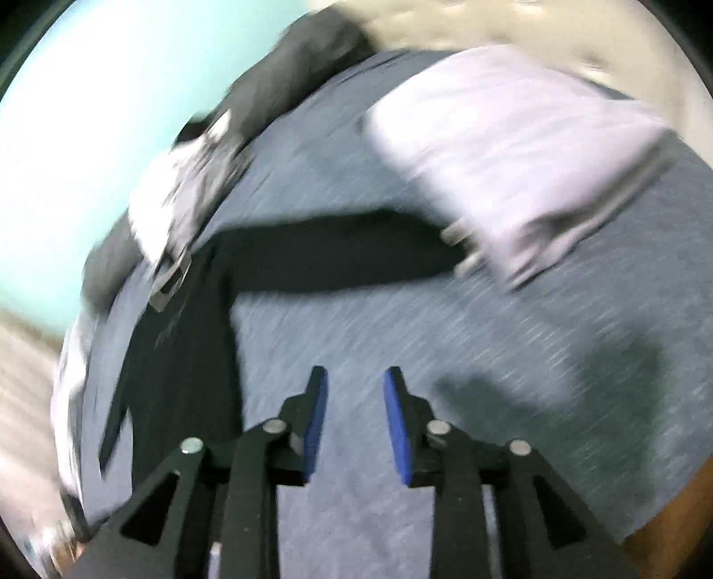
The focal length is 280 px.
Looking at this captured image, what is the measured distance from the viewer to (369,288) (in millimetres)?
270

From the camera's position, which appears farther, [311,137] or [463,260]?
[311,137]

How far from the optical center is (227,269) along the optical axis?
1.424 ft

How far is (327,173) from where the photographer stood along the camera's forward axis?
424mm

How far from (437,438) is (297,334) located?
0.245 m

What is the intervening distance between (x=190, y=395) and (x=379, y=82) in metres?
0.766

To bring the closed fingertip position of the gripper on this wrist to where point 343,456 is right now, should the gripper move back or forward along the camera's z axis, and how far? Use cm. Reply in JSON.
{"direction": "forward", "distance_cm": 7.3}

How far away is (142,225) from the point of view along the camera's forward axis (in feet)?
2.557

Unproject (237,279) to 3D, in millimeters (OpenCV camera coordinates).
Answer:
(-191, -44, 408)

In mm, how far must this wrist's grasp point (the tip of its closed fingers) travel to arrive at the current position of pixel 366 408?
98

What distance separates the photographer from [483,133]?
0.202 meters

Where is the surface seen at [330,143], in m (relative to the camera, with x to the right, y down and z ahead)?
(-0.051, -0.325, 0.476)

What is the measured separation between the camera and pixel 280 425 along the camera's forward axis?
7.7cm

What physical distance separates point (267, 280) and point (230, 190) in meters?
0.466

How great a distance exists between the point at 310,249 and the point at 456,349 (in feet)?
0.724

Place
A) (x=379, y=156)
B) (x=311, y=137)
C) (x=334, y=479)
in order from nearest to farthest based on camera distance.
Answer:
(x=334, y=479)
(x=379, y=156)
(x=311, y=137)

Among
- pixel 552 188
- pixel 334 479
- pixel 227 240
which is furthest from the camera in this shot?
pixel 227 240

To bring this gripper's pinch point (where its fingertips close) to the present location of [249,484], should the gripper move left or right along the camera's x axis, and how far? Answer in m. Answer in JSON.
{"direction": "left", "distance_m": 0.027}

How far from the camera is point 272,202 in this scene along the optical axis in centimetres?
48.5

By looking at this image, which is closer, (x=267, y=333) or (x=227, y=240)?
(x=267, y=333)

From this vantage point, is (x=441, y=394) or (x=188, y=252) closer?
(x=441, y=394)

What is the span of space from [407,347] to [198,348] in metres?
0.346

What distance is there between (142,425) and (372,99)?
0.862 metres

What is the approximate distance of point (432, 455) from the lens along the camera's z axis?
69 mm

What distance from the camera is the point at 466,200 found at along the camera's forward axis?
20.1 cm

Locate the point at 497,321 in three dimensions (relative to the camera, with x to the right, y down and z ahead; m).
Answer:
(0.104, 0.011, 0.184)

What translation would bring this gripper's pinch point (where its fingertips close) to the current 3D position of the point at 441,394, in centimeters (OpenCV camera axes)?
(6.1, 2.8, 5.7)
